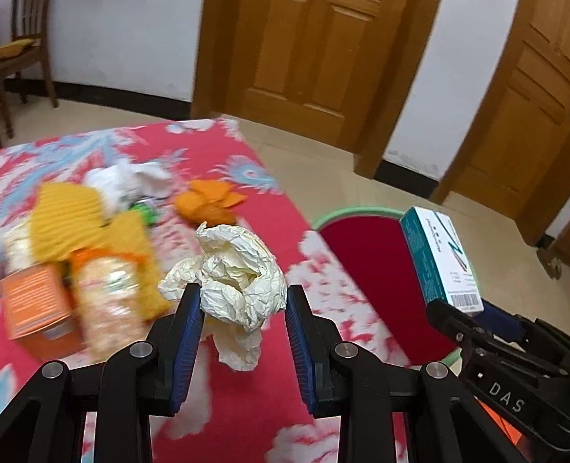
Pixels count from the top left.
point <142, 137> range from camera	36 cm.
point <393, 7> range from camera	107 cm.
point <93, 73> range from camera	128 cm.
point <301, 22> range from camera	120 cm.
